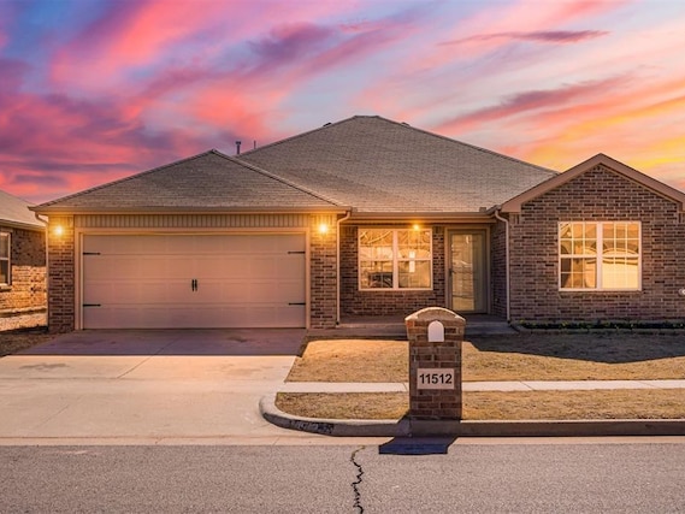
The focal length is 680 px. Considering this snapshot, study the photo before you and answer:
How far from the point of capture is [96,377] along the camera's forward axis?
1106cm

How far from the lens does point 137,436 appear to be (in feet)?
24.9

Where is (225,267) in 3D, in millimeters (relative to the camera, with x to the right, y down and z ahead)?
(-2748, 255, 16127)

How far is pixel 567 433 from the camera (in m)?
7.52

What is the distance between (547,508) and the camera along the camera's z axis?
203 inches

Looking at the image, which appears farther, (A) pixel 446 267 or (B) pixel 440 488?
(A) pixel 446 267

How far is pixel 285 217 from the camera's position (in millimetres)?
15907

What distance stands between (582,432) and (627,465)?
1.22 m

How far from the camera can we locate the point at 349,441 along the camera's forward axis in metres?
7.38

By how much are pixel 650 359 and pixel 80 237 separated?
1251 centimetres

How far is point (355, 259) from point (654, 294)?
7.37 metres

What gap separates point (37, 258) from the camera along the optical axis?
81.8 ft

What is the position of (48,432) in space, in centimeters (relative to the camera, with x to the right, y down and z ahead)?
(-331, 198, 773)

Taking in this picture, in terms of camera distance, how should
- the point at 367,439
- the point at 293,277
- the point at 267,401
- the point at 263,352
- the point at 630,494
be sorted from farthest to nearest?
the point at 293,277
the point at 263,352
the point at 267,401
the point at 367,439
the point at 630,494

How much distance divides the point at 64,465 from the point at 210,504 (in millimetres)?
1941

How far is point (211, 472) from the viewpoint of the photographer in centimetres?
618

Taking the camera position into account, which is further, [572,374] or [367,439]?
[572,374]

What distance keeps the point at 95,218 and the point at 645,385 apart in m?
12.1

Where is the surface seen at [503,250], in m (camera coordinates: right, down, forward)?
(3.97, -0.15, 16.80)

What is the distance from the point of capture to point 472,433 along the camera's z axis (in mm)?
7573

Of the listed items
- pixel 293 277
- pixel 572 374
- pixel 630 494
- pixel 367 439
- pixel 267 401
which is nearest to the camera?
pixel 630 494

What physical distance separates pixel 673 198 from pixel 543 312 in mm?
4116

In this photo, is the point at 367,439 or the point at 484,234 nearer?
the point at 367,439
